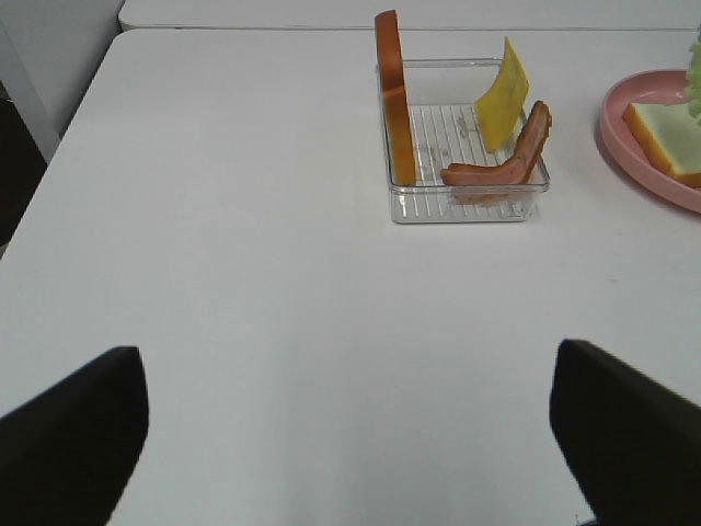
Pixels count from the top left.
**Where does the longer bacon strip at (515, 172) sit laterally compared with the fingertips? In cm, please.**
15.7 cm right, more or less.

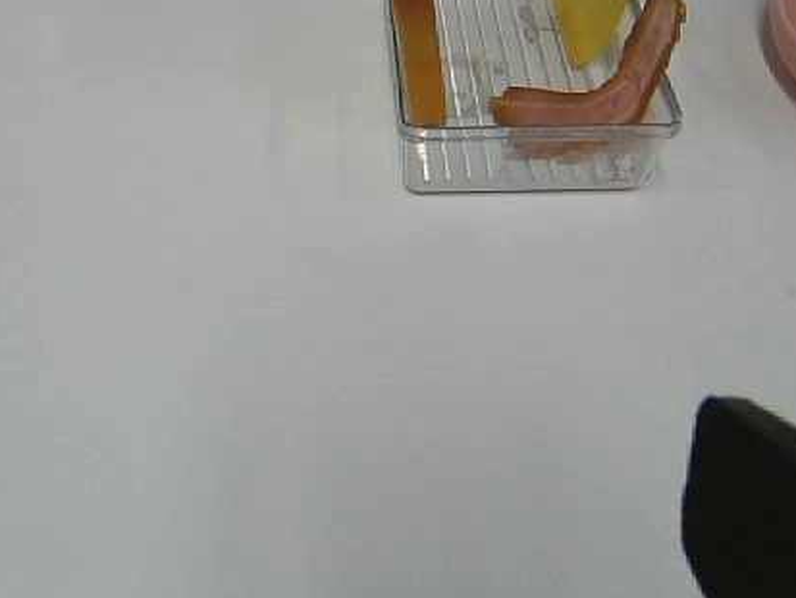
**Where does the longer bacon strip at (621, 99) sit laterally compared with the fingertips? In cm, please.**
15.9 cm right, more or less.

